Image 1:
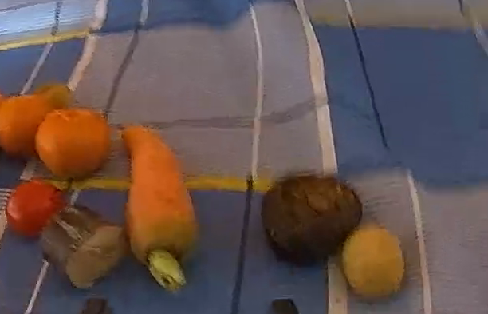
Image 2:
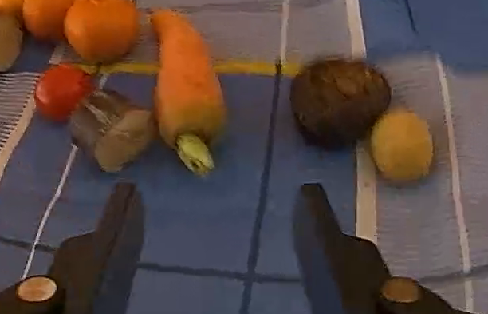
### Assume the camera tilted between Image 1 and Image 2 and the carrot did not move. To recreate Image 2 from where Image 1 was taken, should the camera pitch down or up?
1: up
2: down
2

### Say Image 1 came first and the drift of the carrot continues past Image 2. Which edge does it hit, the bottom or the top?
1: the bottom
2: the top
2

